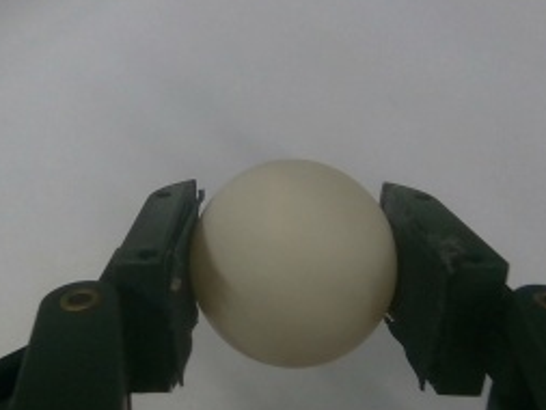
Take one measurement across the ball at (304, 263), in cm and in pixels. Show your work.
Physical span ≈ 3.7 cm
Edges: (190, 263), (396, 263)
Apparent span = 396 - 190 = 206 px
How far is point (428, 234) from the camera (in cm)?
7.8
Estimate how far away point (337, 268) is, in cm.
7.7
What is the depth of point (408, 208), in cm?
8.7
